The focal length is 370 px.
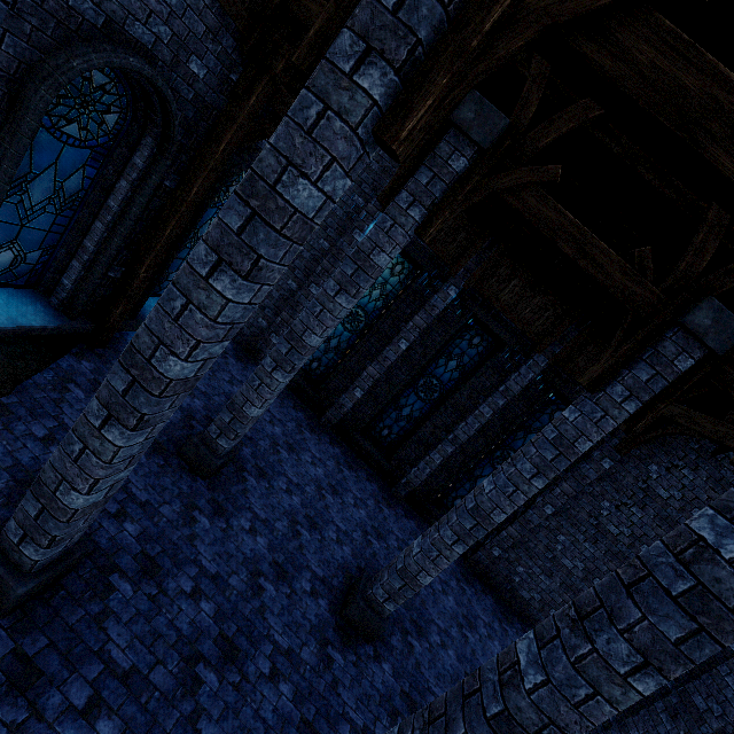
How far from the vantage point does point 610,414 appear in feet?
16.6

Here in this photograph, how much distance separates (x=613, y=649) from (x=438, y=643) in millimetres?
6312

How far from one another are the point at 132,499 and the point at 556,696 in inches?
218

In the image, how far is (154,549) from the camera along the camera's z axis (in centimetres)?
505

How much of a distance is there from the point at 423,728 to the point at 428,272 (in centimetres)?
897

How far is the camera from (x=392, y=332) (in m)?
10.6

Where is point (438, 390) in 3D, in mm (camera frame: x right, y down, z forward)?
(2101, 689, 10758)

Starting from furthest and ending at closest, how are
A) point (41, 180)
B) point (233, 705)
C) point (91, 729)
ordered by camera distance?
point (41, 180) → point (233, 705) → point (91, 729)

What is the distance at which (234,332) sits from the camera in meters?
3.10

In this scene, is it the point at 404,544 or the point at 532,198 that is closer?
the point at 532,198

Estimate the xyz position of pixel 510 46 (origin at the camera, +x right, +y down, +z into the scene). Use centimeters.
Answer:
(87, -194, 222)

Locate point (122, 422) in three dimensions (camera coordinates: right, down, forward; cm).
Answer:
(-201, 46, 302)

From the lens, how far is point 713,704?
701cm

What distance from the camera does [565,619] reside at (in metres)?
2.83

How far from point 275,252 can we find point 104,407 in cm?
194

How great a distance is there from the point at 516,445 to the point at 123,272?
1032cm

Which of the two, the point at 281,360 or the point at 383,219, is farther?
the point at 281,360

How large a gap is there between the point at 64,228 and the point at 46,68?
2.61 meters

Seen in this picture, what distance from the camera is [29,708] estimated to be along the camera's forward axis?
10.8 feet

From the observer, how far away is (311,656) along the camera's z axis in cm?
545

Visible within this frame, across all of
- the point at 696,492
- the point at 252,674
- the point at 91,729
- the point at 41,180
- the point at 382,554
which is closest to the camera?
the point at 91,729

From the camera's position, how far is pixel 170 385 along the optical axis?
2936mm

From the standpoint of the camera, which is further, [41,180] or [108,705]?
[41,180]
